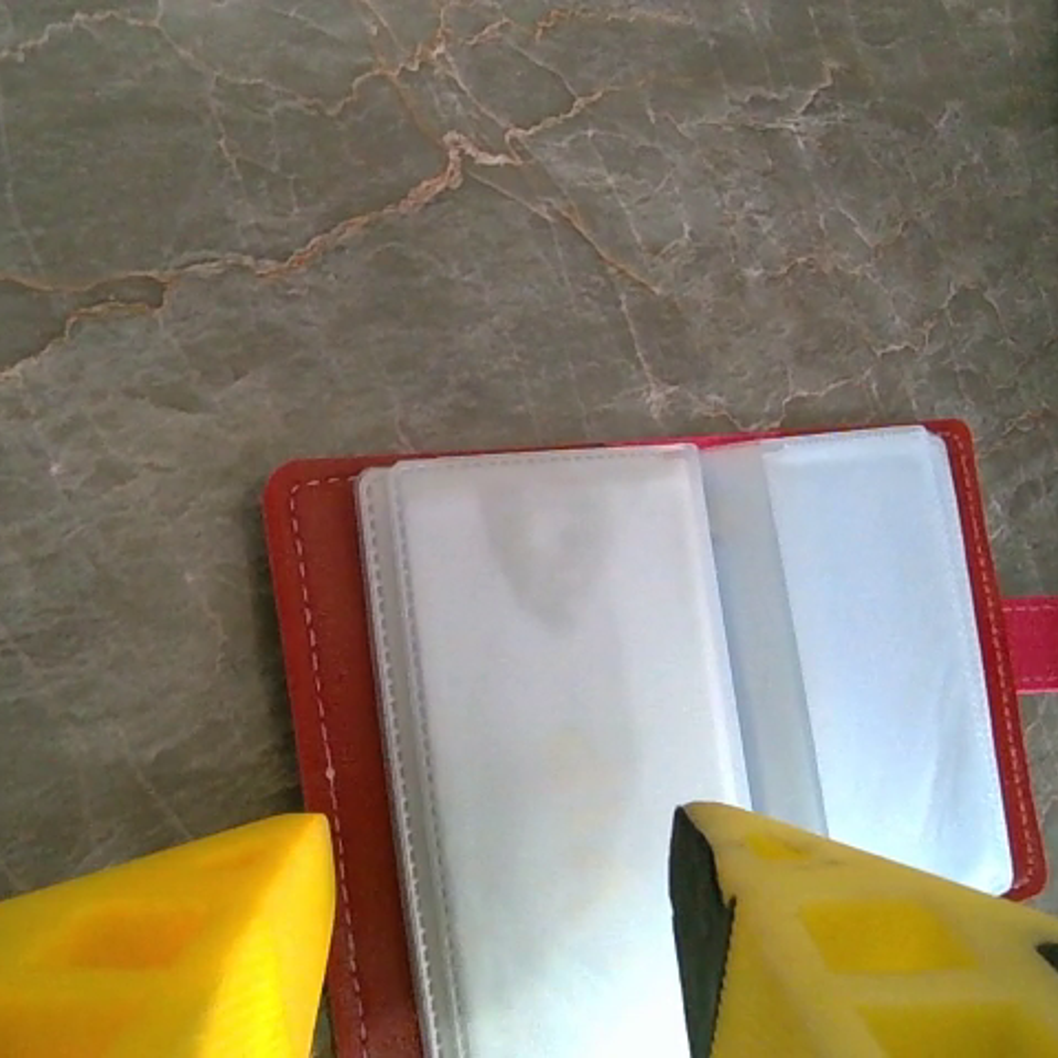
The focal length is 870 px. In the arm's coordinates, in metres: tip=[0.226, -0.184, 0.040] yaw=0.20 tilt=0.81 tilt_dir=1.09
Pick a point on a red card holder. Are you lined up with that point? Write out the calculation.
Red card holder: at (311, 664)
Where the gripper would land if lowered straight down: (414, 824)
Offset right in the picture ≈ -0.013 m
Offset up in the picture ≈ 0.020 m
Picture right, in the arm's axes = (cos(yaw), sin(yaw)) = (cos(0.20), sin(0.20)) = (0.980, 0.199)
Picture up, in the arm's axes = (-sin(yaw), cos(yaw)) = (-0.199, 0.980)
Move = offset right × picture right + offset up × picture up = -0.013 × (0.980, 0.199) + 0.020 × (-0.199, 0.980) = (-0.017, 0.017) m
Goal = tip + move = (0.226, -0.184) + (-0.017, 0.017) = (0.209, -0.167) m
Length of the move = √((-0.017)² + 0.017²) = 0.024 m
Lined up (within 0.02 m)? 0.024 ≥ 0.02, so no
